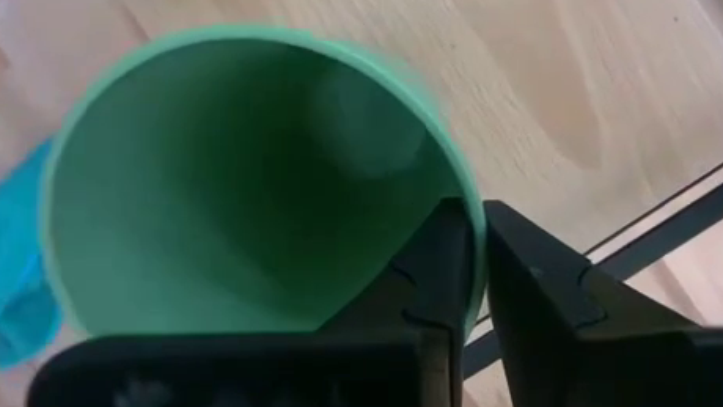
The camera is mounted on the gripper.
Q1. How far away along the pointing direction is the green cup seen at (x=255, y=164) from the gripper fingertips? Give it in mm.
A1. 53 millimeters from the fingertips.

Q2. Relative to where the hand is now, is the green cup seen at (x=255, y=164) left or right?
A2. Pretty sure it's left.

